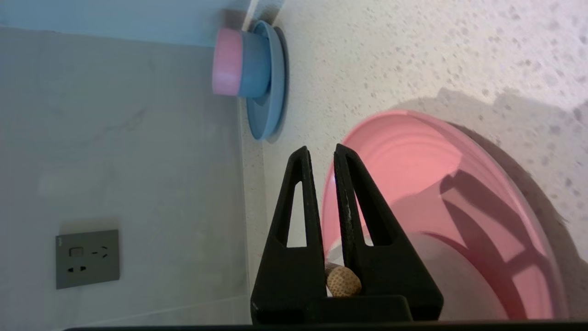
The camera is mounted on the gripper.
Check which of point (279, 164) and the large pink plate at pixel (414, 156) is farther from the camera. point (279, 164)
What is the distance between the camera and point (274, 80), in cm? 42.3 cm
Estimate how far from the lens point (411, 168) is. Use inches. 7.8 in
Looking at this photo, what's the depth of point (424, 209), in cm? 19.3 cm
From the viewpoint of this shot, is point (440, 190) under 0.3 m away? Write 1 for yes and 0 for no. 1
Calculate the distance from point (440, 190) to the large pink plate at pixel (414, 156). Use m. 0.028 m
